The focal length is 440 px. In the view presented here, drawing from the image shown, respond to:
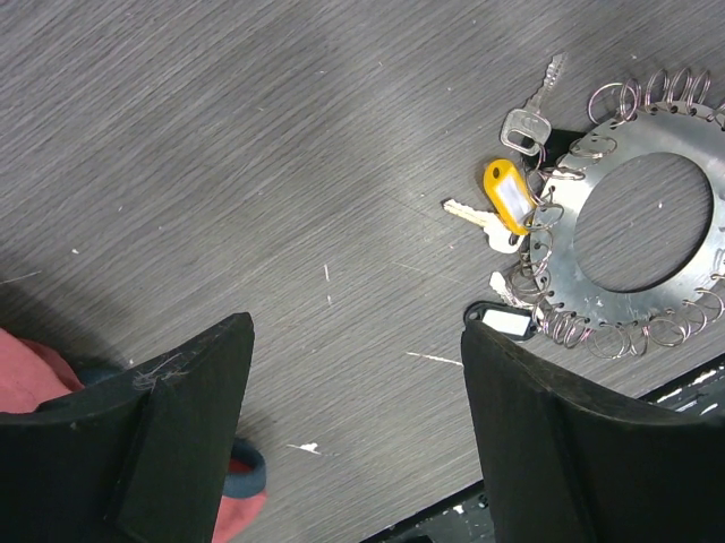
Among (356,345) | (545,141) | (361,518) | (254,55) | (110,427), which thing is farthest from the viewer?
(361,518)

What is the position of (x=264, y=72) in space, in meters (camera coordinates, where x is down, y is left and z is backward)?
(-0.099, 0.048, -0.217)

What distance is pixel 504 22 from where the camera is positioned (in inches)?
8.57

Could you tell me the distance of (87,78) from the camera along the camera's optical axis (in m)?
0.212

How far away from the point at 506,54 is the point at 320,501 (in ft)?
1.023

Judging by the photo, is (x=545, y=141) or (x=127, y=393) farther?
(x=545, y=141)

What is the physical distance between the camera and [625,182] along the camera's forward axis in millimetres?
253

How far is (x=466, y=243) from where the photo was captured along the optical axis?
0.258 m

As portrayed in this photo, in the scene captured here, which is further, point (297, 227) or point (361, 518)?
point (361, 518)

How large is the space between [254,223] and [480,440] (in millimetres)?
168

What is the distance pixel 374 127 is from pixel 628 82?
0.450ft

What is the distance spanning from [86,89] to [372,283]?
0.176 m

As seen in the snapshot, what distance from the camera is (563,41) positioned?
0.732 ft

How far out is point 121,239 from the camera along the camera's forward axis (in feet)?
0.790

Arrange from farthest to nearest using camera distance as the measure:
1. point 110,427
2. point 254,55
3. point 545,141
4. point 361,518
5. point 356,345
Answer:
point 361,518, point 356,345, point 545,141, point 254,55, point 110,427

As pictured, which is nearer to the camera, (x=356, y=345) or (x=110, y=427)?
(x=110, y=427)

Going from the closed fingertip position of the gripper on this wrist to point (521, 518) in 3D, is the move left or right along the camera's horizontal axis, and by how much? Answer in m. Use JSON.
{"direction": "right", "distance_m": 0.036}

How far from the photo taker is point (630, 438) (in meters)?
0.056

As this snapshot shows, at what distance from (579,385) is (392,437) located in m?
0.235

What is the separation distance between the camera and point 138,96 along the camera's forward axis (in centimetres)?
21.6

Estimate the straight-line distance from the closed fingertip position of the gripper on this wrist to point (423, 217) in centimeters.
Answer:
11.8

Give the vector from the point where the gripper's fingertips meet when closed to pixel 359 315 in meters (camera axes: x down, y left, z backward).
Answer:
(0.008, -0.001, -0.119)

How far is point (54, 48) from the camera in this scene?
206 mm

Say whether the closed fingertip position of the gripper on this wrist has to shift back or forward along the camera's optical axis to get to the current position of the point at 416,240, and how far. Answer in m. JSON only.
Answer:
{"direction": "forward", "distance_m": 0.105}

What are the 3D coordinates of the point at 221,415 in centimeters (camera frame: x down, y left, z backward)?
(3.8, 3.8, -11.8)

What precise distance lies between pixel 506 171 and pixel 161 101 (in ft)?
0.594

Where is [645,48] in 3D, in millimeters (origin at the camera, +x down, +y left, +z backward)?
(-117, -147, -227)
